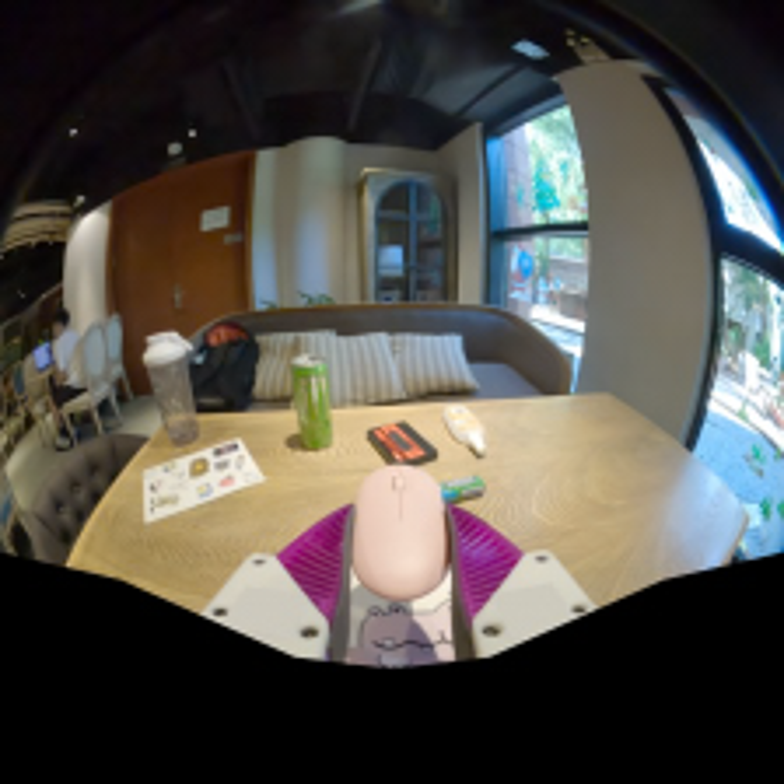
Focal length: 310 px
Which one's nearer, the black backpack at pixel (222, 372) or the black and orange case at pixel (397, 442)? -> The black and orange case
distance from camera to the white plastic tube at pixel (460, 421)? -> 22.0 in
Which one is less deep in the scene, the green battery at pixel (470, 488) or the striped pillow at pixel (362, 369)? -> The green battery
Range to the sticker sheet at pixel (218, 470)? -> 17.1 in
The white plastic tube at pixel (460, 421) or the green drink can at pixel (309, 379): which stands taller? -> The green drink can
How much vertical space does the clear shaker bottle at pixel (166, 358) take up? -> 7.9 in
